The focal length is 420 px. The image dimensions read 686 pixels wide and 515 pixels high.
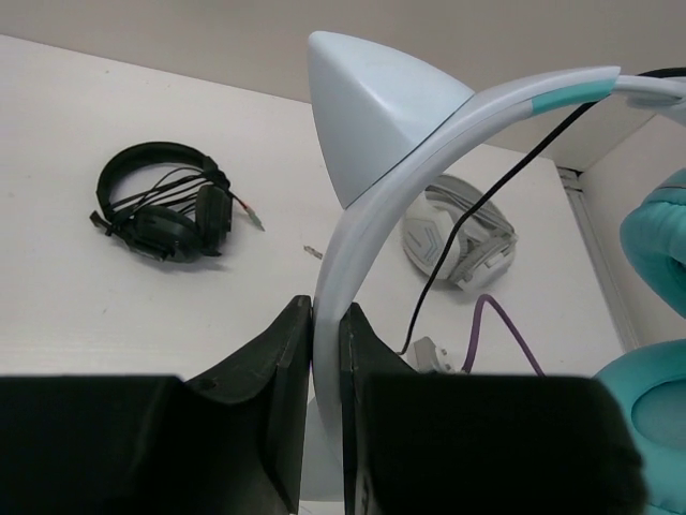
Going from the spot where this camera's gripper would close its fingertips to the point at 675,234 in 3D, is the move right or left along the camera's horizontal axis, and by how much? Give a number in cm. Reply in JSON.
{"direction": "right", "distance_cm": 11.4}

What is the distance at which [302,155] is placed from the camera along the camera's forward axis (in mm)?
696

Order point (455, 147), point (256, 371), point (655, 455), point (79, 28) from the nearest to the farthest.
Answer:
1. point (256, 371)
2. point (455, 147)
3. point (655, 455)
4. point (79, 28)

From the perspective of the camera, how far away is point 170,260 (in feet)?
1.73

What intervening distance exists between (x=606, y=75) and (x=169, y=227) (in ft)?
1.53

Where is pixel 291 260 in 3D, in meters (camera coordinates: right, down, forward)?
(-0.074, -0.002, 0.598)

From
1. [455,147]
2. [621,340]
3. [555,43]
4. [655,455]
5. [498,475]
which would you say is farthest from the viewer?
[621,340]

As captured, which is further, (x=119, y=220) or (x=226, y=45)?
(x=226, y=45)

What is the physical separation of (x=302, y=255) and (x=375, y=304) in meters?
0.13

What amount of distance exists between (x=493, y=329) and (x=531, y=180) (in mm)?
376

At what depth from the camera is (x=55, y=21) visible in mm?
607

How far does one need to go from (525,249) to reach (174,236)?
59.5 centimetres

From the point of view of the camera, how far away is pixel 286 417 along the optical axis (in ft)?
0.29

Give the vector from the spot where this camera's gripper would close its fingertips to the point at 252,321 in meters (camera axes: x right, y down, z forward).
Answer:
(-0.110, 0.060, 0.389)

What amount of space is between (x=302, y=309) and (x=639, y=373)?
14.3 cm

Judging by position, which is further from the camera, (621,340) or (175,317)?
(621,340)

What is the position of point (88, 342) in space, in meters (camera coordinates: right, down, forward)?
(-0.284, 0.091, 0.466)

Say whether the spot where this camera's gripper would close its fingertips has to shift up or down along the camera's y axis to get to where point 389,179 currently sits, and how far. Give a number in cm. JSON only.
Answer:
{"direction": "up", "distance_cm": 3.9}

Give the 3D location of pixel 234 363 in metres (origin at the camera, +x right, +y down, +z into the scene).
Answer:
(-0.023, 0.022, 0.089)

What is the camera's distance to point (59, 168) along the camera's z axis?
55.0cm

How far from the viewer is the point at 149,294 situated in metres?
0.51

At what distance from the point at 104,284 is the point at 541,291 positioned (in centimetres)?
66.9

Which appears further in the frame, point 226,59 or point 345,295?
point 226,59

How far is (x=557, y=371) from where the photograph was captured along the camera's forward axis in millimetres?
656

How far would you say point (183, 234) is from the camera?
19.45 inches

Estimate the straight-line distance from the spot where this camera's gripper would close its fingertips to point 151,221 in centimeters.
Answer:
40.6

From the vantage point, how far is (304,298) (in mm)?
146
